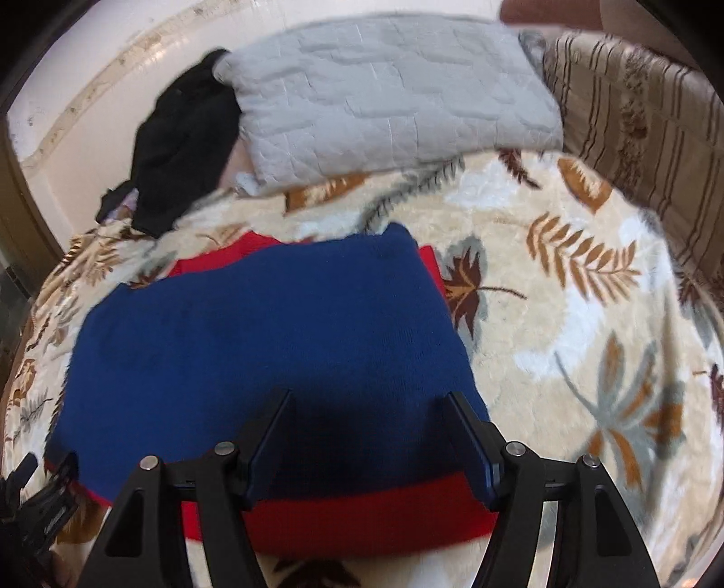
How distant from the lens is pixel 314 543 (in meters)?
0.105

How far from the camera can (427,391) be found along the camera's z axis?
137mm

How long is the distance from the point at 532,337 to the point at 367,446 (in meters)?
0.139

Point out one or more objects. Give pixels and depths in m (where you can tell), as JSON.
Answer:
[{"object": "red hem band", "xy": [362, 516]}, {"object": "blue sweater", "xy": [271, 343], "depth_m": 0.171}, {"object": "grey pillow", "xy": [385, 90], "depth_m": 0.299}]

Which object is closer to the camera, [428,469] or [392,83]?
[428,469]

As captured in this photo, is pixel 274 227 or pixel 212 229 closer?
pixel 274 227

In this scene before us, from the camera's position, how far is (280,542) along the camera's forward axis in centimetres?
10.5

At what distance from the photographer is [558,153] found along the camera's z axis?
0.338 metres

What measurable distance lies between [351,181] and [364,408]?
12.59 inches

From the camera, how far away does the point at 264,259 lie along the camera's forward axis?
0.763 feet

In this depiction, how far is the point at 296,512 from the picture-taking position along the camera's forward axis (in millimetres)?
114

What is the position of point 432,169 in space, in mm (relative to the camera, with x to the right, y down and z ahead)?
(92, -211, 345)

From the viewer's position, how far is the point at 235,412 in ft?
0.476

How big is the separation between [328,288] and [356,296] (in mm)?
24

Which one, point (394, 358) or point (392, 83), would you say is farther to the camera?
point (392, 83)

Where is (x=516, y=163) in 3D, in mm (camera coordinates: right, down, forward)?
(220, -229, 320)

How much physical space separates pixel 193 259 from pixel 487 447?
0.349 m

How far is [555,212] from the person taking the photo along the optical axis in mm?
260
